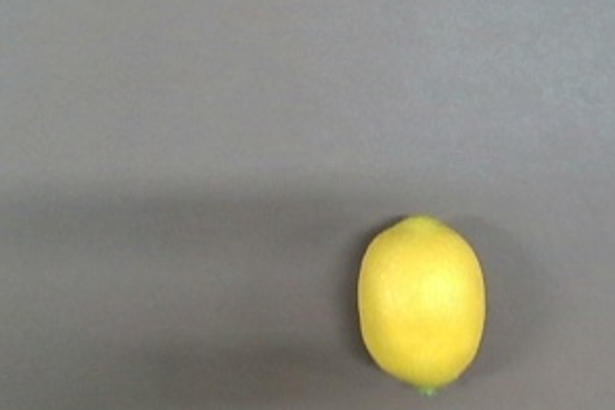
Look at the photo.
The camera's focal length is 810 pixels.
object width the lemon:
6.2 cm
